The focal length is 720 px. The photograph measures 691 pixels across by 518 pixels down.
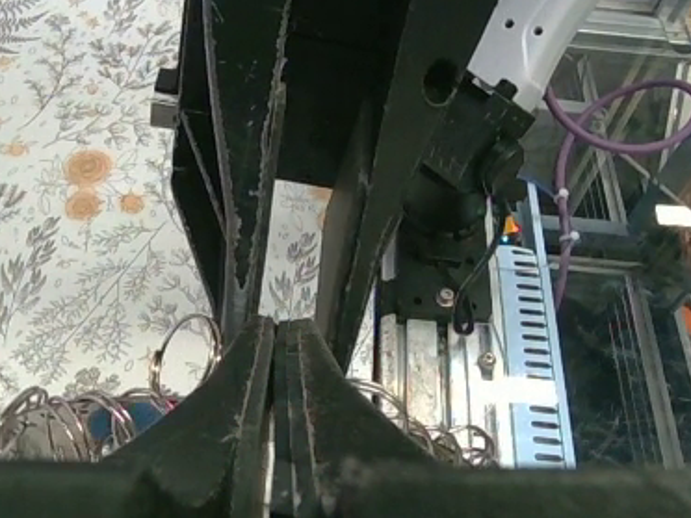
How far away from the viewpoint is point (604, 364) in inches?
21.12

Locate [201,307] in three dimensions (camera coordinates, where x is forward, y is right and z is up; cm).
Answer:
(52.7, -10.6, -3.6)

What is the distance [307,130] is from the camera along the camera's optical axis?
0.611ft

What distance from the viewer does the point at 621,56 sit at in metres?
0.744

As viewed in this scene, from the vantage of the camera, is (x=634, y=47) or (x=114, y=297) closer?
(x=114, y=297)

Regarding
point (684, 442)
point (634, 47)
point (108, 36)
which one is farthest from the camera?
point (634, 47)

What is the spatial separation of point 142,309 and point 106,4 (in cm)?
36.5

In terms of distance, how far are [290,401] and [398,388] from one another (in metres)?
0.419

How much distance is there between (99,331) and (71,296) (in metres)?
0.038

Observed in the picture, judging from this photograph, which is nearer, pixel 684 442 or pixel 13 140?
pixel 684 442

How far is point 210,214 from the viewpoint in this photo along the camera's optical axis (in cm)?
19.5

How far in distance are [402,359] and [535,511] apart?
1.618 ft

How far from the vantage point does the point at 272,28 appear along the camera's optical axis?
15.0 cm

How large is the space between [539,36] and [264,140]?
0.339 m

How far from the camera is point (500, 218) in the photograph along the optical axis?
1.956 feet

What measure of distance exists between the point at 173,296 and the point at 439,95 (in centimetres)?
40.0

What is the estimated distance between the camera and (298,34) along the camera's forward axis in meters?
0.168

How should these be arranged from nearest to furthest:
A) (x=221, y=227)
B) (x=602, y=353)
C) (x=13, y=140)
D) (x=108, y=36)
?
(x=221, y=227) → (x=602, y=353) → (x=13, y=140) → (x=108, y=36)

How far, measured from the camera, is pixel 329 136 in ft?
0.611

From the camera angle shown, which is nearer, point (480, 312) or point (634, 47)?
point (480, 312)

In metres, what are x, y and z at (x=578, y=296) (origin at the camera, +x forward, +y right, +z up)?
(0.567, 0.177, -0.028)

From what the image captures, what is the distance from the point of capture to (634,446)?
1.650 ft

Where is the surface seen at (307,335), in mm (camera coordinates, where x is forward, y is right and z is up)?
(130, -7, -14)
